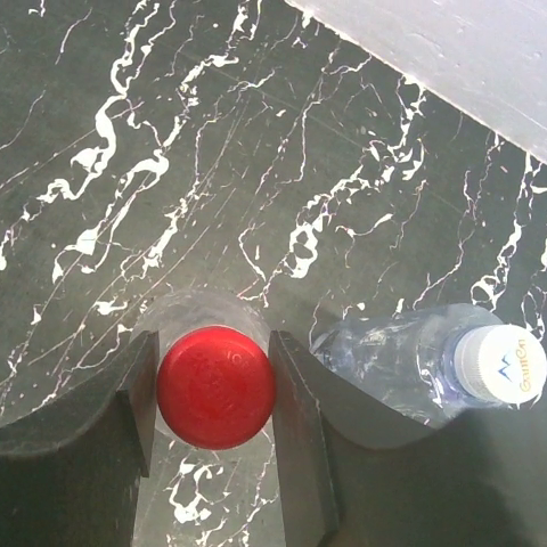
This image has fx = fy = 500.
Query: A robot ignoring depth compares the image sizes of the cap seen at (215, 375) and the labelled bottle seen at (440, 361). Would it overestimate or underestimate the true size of the cap seen at (215, 375) relative to the labelled bottle seen at (440, 361)?
Result: overestimate
Query: Were both items moved onto the same ray from the camera without changing their distances, which would be the occluder, the labelled bottle seen at (440, 361) or the cap seen at (215, 375)?
Result: the cap
Query: Is pulling the labelled bottle seen at (440, 361) to the right in the photo a way to move it away from the cap seen at (215, 375)?
Result: yes
Query: Suppose a toss meant for the labelled bottle seen at (440, 361) hit the cap seen at (215, 375) instead. Did it go wide to the right or left of the target, as seen by the camera?
Result: left
